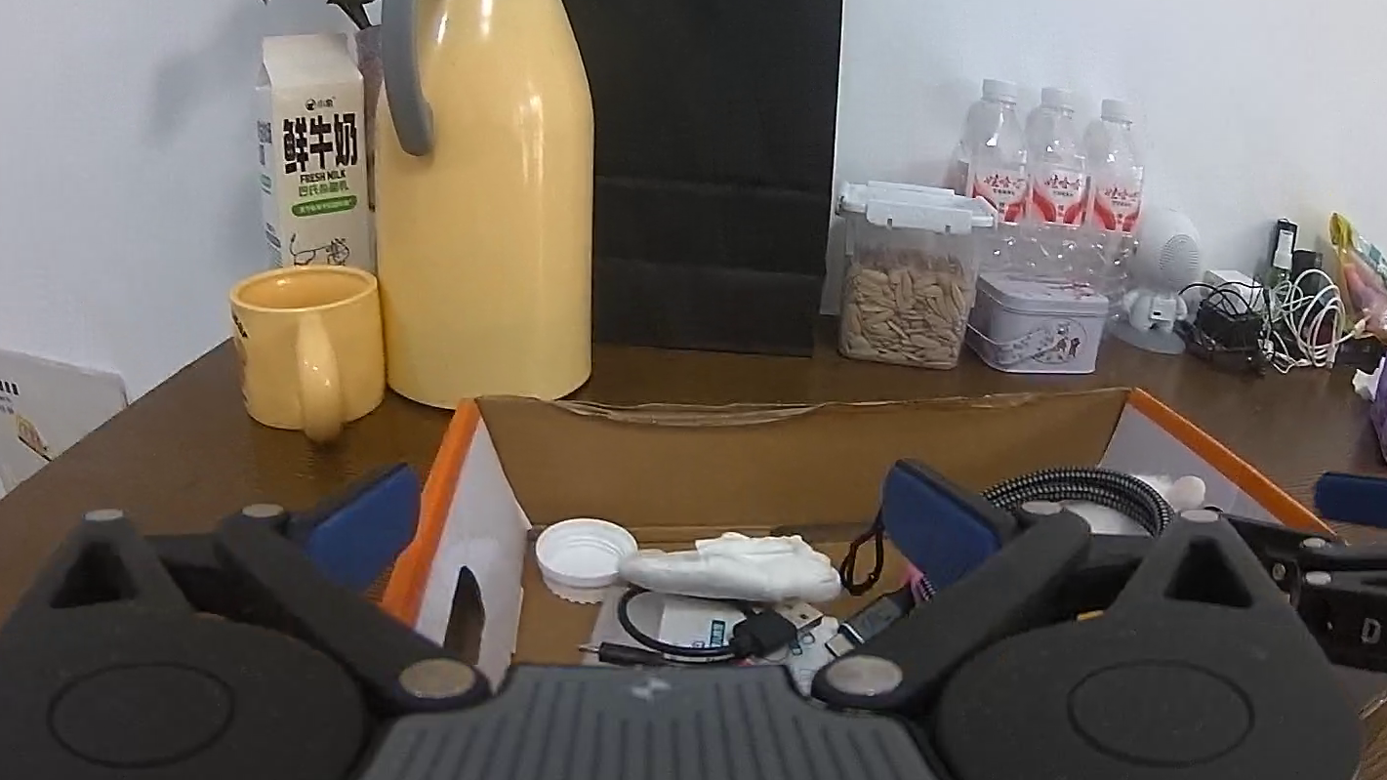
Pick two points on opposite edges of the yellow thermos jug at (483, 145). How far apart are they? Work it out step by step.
True size ≈ 13.1 cm
Edges: (376, 144), (591, 147)
Size in the image = √((591 − 376)² + (147 − 144)²) = 215 px
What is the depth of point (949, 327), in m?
0.517
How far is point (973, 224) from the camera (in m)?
0.489
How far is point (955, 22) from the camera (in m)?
0.582
